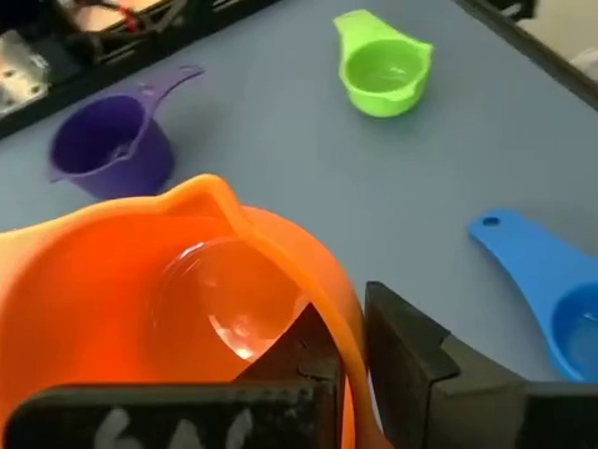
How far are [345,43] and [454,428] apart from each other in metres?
0.331

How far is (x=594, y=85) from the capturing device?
0.286 meters

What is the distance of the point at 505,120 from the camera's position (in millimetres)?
293

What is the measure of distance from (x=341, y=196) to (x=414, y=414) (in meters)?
0.242

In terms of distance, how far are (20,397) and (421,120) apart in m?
0.295

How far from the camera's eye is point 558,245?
22.2cm

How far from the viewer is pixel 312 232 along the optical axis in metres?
0.288

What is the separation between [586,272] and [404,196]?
0.393ft

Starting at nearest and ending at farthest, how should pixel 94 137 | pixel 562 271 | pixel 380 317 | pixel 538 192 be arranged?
pixel 380 317, pixel 562 271, pixel 538 192, pixel 94 137

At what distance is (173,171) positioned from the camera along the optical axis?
0.351 meters

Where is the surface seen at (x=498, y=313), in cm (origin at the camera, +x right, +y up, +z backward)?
(12.0, -5.3, -23.4)

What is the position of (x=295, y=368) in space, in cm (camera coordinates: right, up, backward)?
(0.0, -2.2, -6.2)

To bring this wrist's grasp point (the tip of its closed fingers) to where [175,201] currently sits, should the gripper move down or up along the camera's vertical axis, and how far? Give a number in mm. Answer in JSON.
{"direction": "up", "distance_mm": 25}

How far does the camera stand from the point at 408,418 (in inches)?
2.54

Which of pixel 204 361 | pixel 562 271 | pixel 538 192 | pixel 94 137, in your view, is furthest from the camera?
pixel 94 137

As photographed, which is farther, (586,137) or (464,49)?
(464,49)

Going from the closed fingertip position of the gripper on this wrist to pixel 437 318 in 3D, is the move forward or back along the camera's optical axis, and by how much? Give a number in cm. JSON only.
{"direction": "forward", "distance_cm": 13.2}

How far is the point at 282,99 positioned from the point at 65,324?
0.292 m

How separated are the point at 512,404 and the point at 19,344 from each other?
0.354ft

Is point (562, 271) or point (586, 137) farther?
point (586, 137)

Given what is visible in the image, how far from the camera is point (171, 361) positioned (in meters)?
0.127

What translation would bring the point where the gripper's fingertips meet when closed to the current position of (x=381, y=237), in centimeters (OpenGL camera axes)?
(4.1, 1.1, -16.6)

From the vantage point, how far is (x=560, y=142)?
10.78 inches

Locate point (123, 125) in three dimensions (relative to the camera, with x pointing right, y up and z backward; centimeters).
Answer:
(-14.8, 8.4, -34.9)

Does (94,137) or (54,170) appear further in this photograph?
(94,137)

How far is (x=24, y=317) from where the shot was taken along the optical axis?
9.8 centimetres

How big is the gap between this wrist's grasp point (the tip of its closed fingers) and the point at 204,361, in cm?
5.5
